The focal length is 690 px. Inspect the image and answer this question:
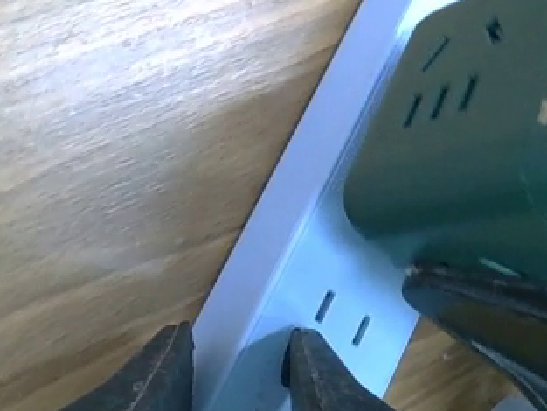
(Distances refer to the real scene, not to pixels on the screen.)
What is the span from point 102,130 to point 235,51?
1.58 inches

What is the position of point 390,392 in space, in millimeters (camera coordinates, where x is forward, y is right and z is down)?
(199, 35, 56)

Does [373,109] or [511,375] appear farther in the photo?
[373,109]

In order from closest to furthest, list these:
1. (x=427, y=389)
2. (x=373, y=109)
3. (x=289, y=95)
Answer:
1. (x=373, y=109)
2. (x=289, y=95)
3. (x=427, y=389)

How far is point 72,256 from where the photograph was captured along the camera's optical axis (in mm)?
152

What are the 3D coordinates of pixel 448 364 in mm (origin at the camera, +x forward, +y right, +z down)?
(211, 55, 50)

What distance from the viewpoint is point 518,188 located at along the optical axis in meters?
0.103

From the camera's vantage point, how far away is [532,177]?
100 millimetres

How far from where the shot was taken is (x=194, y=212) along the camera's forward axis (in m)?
0.167

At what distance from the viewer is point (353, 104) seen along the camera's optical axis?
163mm

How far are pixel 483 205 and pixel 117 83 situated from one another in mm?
89

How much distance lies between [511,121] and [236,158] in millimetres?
80

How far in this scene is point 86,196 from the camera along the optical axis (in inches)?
6.06

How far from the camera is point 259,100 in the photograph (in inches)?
6.98

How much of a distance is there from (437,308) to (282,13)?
0.295ft

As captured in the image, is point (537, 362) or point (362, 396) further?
point (537, 362)

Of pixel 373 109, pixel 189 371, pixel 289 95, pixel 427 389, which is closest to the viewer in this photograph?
pixel 189 371

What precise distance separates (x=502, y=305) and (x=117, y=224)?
0.086m

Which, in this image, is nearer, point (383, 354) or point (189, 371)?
point (189, 371)

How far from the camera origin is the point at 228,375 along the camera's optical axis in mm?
143

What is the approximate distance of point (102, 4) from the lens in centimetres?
15.7

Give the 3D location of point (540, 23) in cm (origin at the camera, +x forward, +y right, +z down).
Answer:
(11.6, 4.4, -3.0)

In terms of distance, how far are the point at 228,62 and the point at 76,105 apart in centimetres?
4.0
